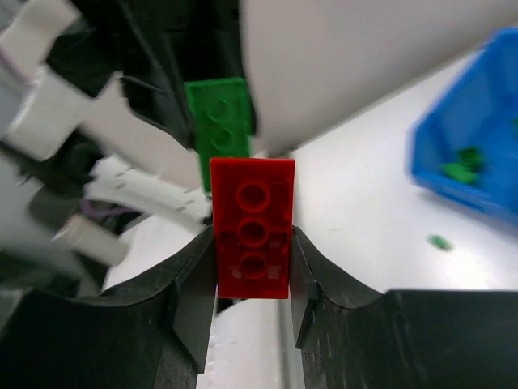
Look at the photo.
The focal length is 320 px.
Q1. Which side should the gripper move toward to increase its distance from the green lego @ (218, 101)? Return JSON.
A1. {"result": "right"}

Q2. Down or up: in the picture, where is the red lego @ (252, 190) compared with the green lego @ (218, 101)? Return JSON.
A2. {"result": "down"}

